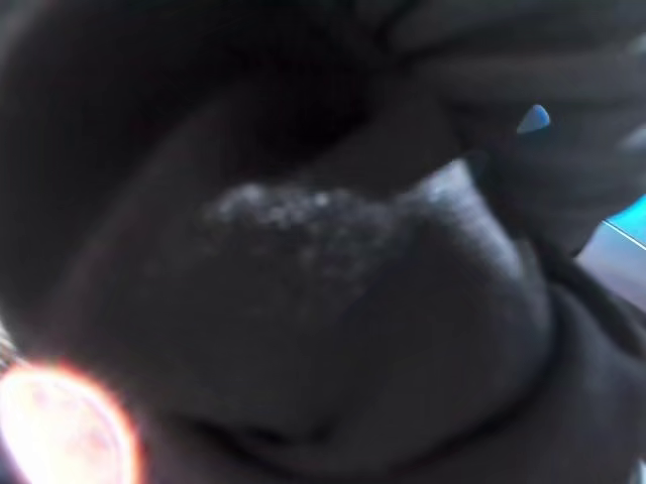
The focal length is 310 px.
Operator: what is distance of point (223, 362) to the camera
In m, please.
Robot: 0.06 metres
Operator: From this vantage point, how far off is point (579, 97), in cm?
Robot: 6 centimetres
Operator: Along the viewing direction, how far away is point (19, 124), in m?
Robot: 0.06 metres
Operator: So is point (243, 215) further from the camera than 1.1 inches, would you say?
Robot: yes
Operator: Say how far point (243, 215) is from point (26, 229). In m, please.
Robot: 0.05 metres
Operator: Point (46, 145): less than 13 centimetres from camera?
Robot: yes
